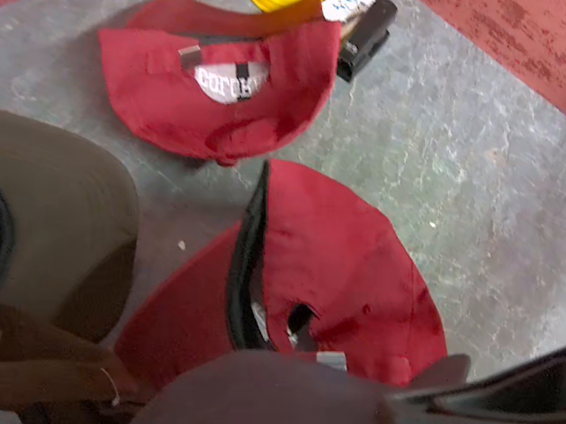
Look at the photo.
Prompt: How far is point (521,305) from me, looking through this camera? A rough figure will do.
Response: About 46 cm.

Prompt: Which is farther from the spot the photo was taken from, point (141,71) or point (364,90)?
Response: Point (364,90).

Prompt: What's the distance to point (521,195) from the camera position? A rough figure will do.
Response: About 53 cm.

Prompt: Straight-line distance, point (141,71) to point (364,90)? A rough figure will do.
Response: About 23 cm.

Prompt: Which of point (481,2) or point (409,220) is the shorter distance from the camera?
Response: Point (409,220).

